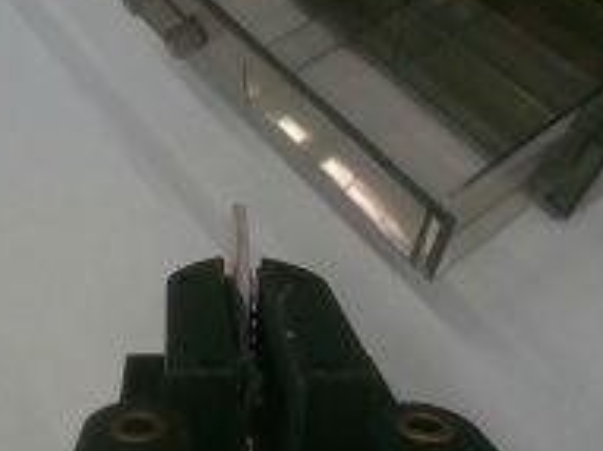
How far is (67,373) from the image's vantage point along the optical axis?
0.651ft

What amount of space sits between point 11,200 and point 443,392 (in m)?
0.156

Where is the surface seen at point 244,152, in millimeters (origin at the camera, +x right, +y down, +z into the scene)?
(-21, -26, 251)

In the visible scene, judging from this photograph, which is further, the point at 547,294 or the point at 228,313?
the point at 547,294

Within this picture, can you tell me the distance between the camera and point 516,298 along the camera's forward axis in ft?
0.744

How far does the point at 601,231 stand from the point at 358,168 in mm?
101

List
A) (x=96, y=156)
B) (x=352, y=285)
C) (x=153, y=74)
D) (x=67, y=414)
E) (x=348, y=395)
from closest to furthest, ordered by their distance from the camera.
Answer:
(x=348, y=395) < (x=67, y=414) < (x=352, y=285) < (x=96, y=156) < (x=153, y=74)

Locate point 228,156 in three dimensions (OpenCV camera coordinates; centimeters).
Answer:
(-2.7, -2.5, 24.9)

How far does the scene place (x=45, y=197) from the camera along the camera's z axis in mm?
233

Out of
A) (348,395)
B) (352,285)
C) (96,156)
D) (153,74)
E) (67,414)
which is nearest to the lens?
(348,395)

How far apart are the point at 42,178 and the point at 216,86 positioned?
75mm

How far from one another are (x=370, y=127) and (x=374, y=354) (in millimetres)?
88

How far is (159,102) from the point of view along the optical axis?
10.28 inches

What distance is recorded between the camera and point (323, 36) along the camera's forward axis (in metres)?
0.284

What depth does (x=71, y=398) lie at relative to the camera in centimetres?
19.4

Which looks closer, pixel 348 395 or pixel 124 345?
pixel 348 395

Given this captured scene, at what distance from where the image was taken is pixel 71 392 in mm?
195

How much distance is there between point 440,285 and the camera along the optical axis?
22.7 cm

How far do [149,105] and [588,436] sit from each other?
18.1 centimetres

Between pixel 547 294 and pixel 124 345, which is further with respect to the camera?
pixel 547 294

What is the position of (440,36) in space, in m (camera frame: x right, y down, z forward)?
(0.044, -0.062, 0.244)

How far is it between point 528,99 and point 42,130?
165 mm

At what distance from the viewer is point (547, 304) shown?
227 mm
